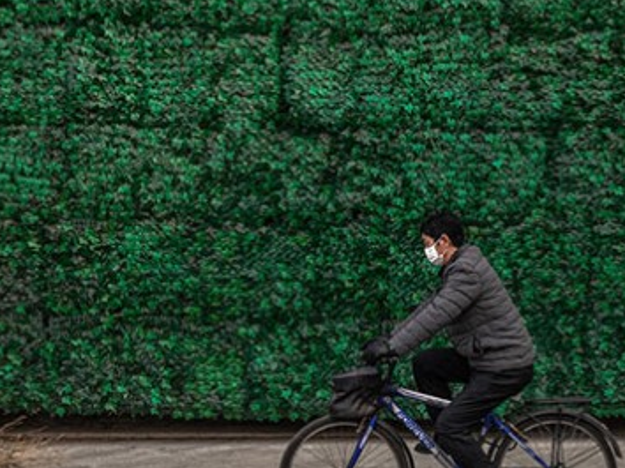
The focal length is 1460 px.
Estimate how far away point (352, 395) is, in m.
7.016
